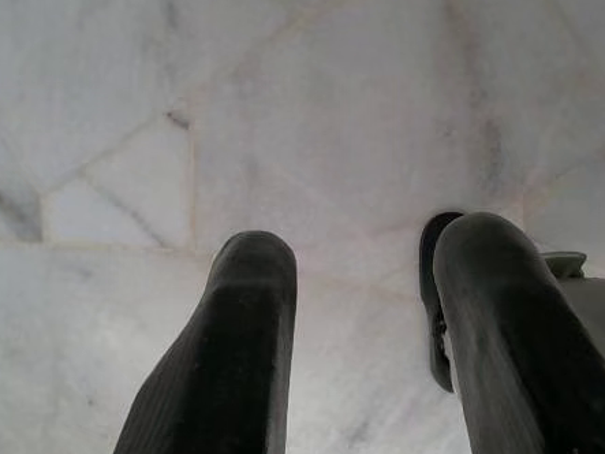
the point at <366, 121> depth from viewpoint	61 cm
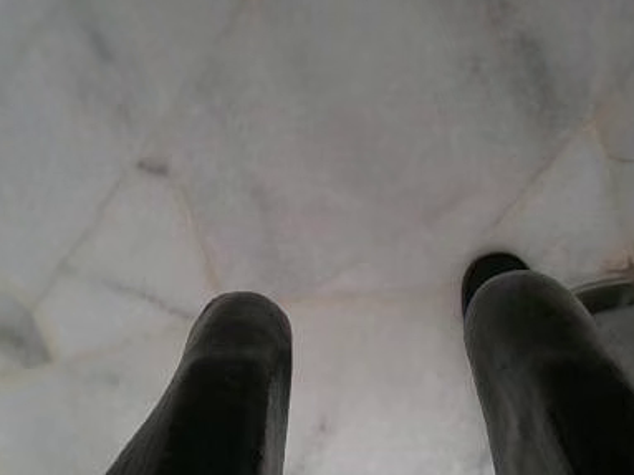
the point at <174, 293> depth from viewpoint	65 cm
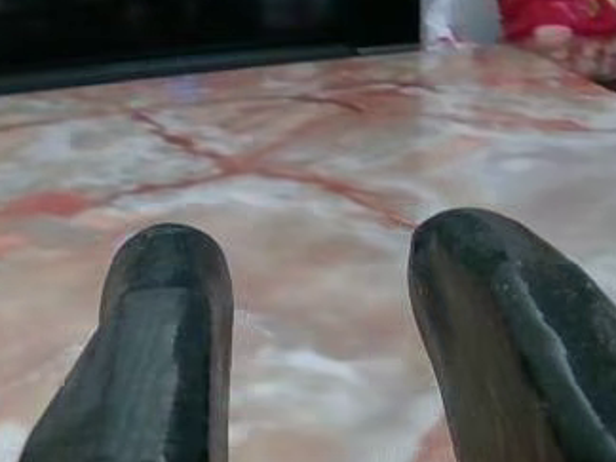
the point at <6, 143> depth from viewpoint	61 cm
